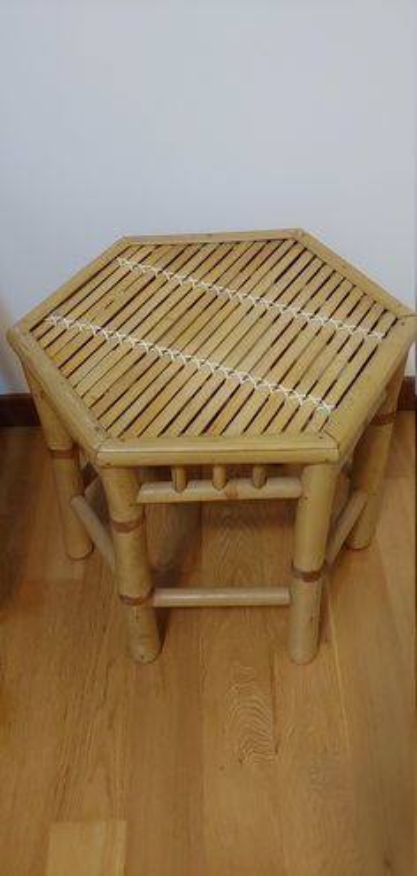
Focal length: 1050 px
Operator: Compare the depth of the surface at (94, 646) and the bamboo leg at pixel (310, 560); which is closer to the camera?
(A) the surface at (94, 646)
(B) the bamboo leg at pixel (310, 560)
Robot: B
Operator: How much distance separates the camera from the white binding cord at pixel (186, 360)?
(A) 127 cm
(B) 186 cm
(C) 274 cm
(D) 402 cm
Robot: A
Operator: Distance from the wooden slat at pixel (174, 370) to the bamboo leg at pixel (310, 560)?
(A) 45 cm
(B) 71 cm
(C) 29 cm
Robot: C
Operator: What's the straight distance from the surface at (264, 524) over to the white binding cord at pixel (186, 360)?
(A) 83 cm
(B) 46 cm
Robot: B
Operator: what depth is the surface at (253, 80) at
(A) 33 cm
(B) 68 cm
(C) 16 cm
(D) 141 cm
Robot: D
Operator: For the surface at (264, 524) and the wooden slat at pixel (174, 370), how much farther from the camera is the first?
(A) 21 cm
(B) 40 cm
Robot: B
